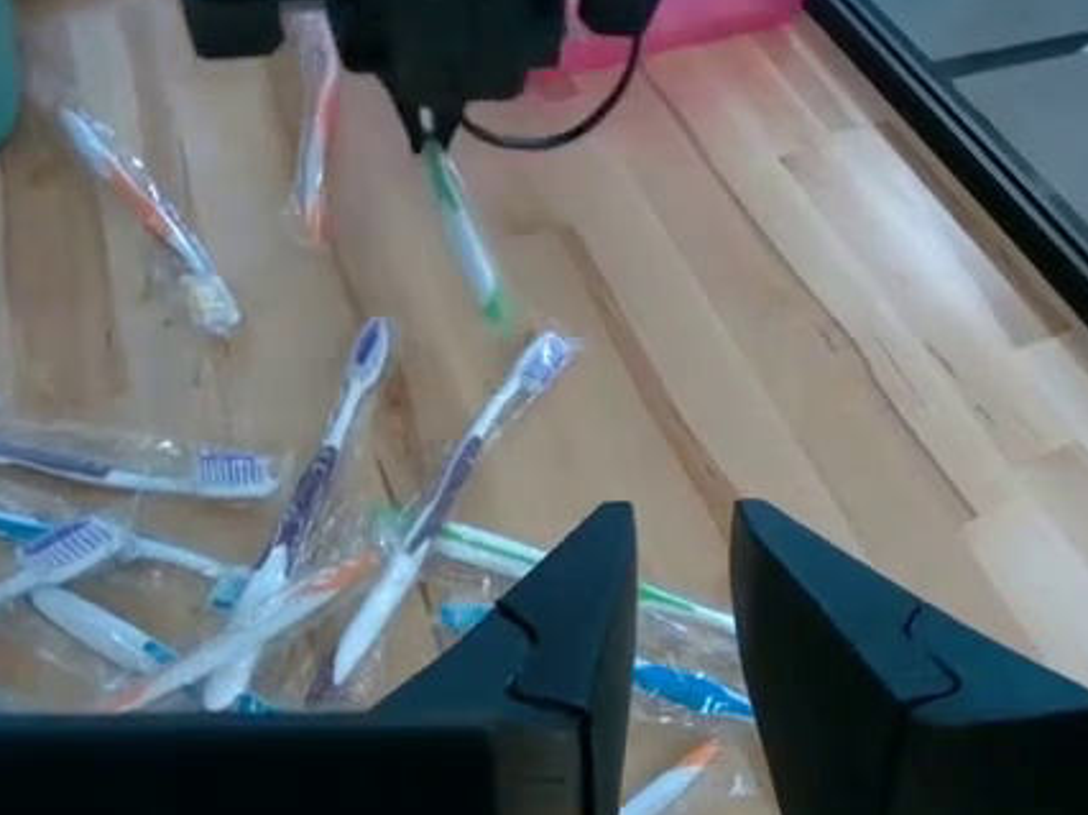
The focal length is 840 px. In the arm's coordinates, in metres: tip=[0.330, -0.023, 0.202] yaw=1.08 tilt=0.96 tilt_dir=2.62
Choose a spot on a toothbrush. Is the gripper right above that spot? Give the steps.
Toothbrush: at (374, 346)
Going straight down, the gripper lands at: (622, 805)
Offset right in the picture ≈ -0.111 m
Offset up in the picture ≈ 0.181 m
Picture right, in the arm's axes = (cos(yaw), sin(yaw)) = (cos(1.08), sin(1.08)) = (0.471, 0.882)
Picture up, in the arm's axes = (-sin(yaw), cos(yaw)) = (-0.882, 0.471)
Move = offset right · picture right + offset up · picture up = -0.111 · (0.471, 0.882) + 0.181 · (-0.882, 0.471) = (-0.212, -0.013) m
Target = tip + move = (0.330, -0.023) + (-0.212, -0.013) = (0.118, -0.036) m
Distance to move = √((-0.212)² + (-0.013)²) = 0.212 m
Lined up (within 0.02 m)? 0.212 ≥ 0.02, so no
